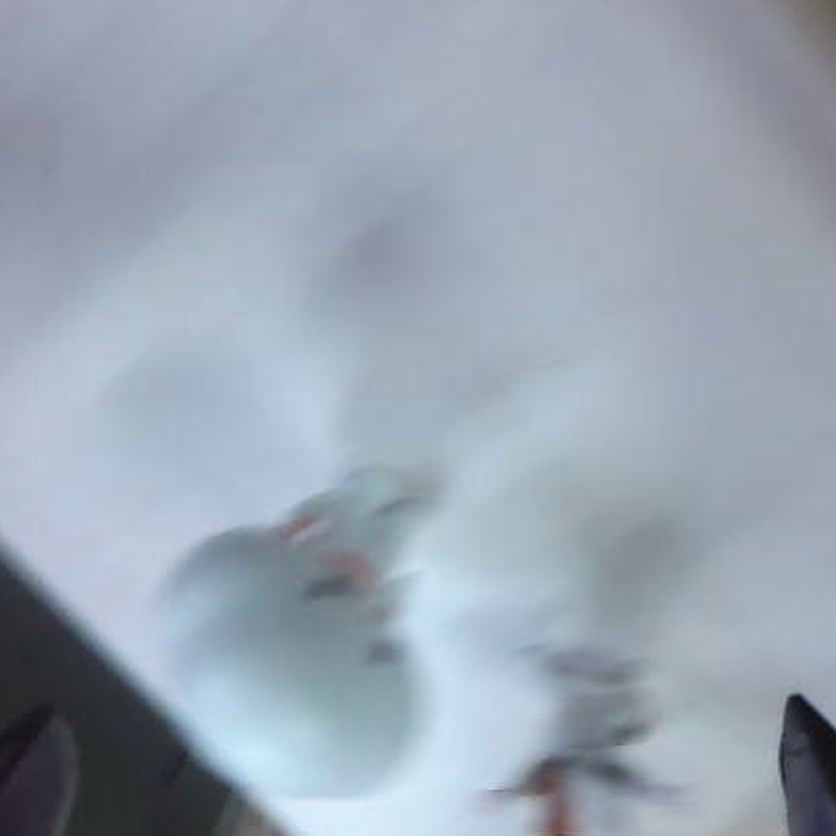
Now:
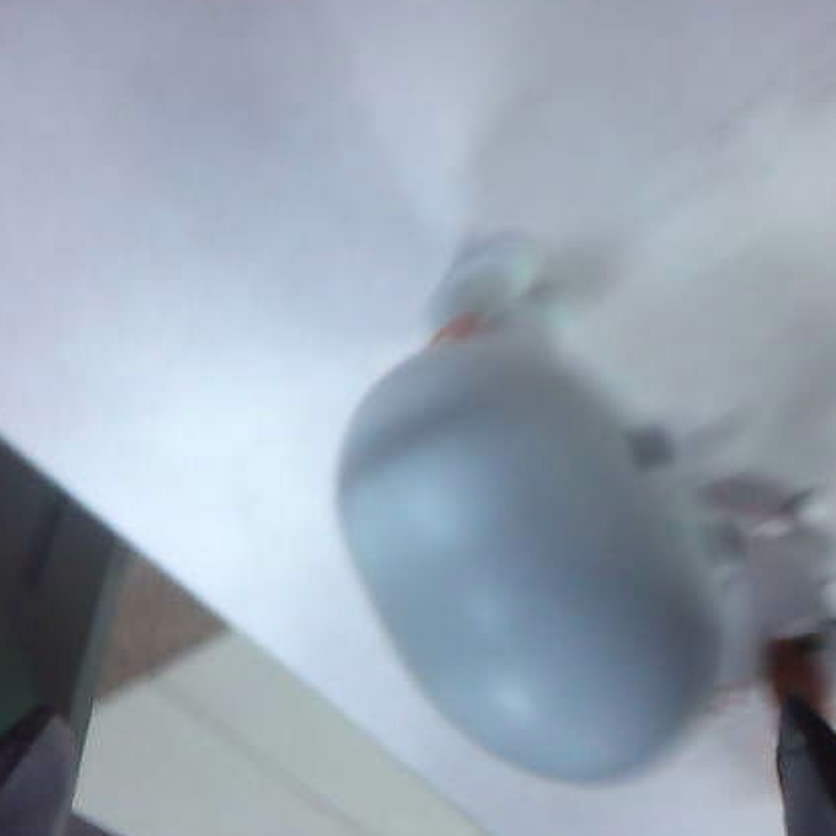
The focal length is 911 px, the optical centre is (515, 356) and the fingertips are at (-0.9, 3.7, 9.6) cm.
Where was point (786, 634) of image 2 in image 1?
[553, 756]
